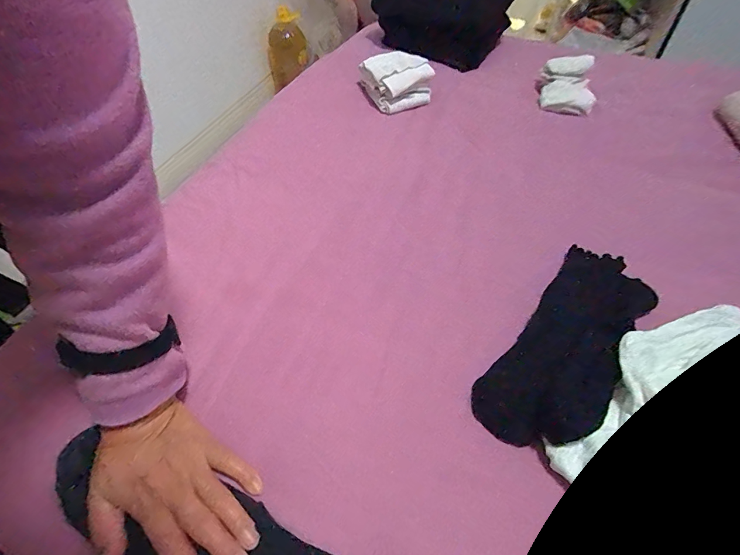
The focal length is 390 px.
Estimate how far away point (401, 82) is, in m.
0.66
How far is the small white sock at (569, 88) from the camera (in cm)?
69.9
